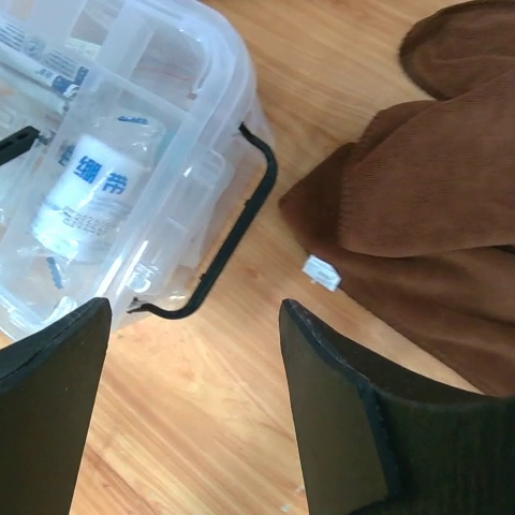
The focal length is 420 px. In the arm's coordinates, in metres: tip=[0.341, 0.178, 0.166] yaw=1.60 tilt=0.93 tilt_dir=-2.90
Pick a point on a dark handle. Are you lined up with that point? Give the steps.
Dark handle: pixel (253, 204)
Spot straight below the gripper: (260, 290)
Offset right in the picture ≈ 0.007 m
Offset up in the picture ≈ 0.050 m
Picture right, in the arm's axes = (cos(yaw), sin(yaw)) = (cos(1.60), sin(1.60)) = (-0.029, 1.000)
Picture up, in the arm's axes = (-sin(yaw), cos(yaw)) = (-1.000, -0.029)
Move = offset right * picture right + offset up * picture up = 0.007 * (-0.029, 1.000) + 0.050 * (-1.000, -0.029) = (-0.050, 0.006) m
Target = tip + move = (0.341, 0.178) + (-0.050, 0.006) = (0.291, 0.184) m
Distance to move = sqrt((-0.050)^2 + 0.006^2) = 0.050 m
Lined up (within 0.02 m)? 0.050 >= 0.02, so no
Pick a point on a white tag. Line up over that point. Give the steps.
White tag: pixel (323, 274)
Spot straight below the gripper: (260, 290)
Offset right in the picture ≈ 0.043 m
Offset up in the picture ≈ 0.012 m
Picture right, in the arm's axes = (cos(yaw), sin(yaw)) = (cos(1.60), sin(1.60)) = (-0.029, 1.000)
Picture up, in the arm's axes = (-sin(yaw), cos(yaw)) = (-1.000, -0.029)
Move = offset right * picture right + offset up * picture up = 0.043 * (-0.029, 1.000) + 0.012 * (-1.000, -0.029) = (-0.013, 0.043) m
Target = tip + move = (0.341, 0.178) + (-0.013, 0.043) = (0.328, 0.221) m
Distance to move = sqrt((-0.013)^2 + 0.043^2) = 0.045 m
Lined up to begin with (within 0.02 m)? 0.045 >= 0.02, so no
